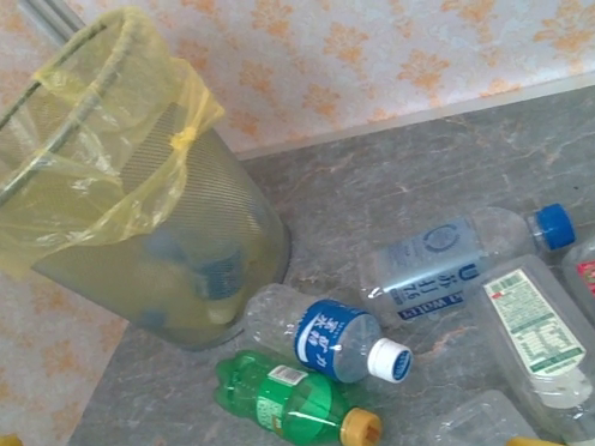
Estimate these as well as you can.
Not the length, the width: how wide is the green bottle?
1. 6 cm 2. 8 cm 3. 3 cm 4. 4 cm
1

